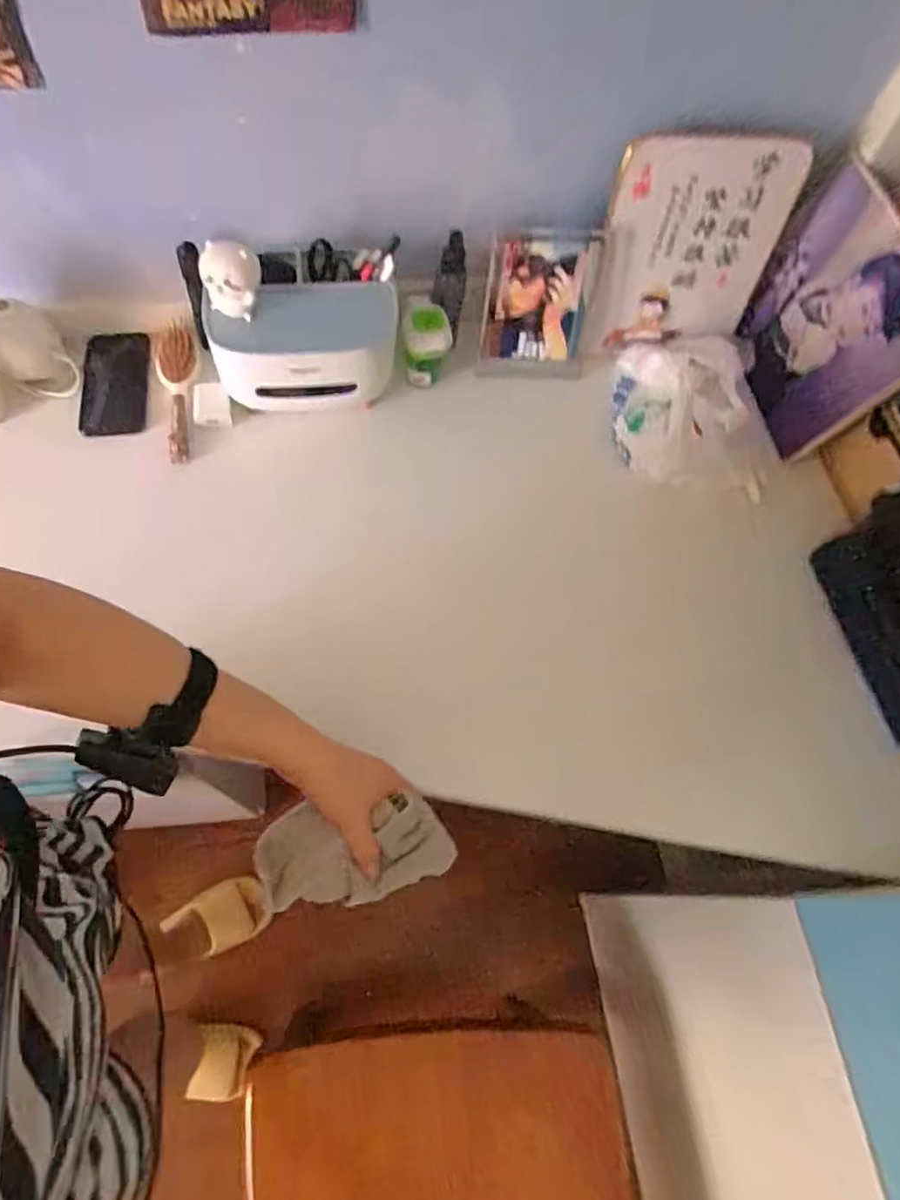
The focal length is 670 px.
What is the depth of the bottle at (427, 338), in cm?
77.9
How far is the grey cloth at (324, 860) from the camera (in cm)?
51.8
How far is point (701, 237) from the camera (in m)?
0.730
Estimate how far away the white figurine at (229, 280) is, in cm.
68.8
